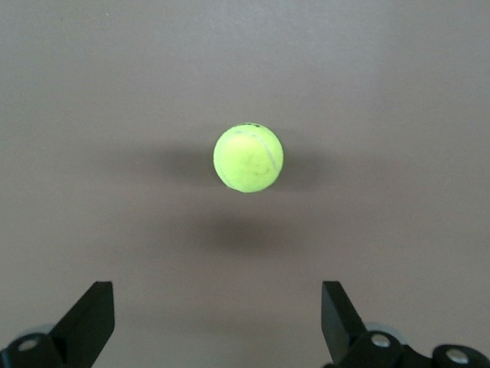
measured fingertip distance to the tennis ball @ (247, 150): 16 cm
